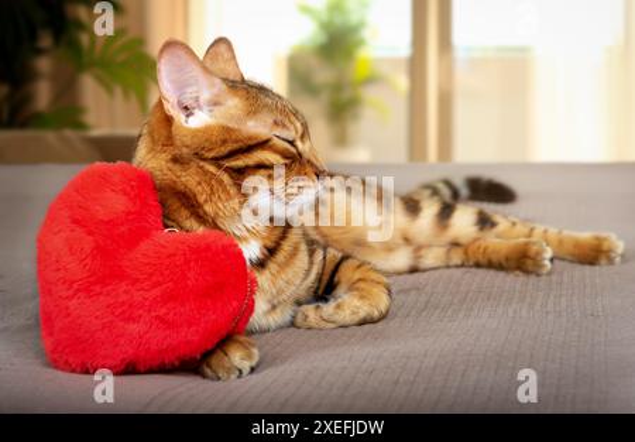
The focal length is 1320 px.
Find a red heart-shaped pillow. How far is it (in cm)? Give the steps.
Position in the image: (131, 278)
Opposite edges: (44, 225), (233, 332)
Size in the image = sqrt((233 - 44)^2 + (332 - 225)^2) = 217 px
Actual size: about 20.0 cm
Distance = focal length * actual size / size in the image = 1320 * 20.0 / 217 = 121.7 cm
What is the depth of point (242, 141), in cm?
132.4
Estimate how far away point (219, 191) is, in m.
1.317
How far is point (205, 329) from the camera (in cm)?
121.5
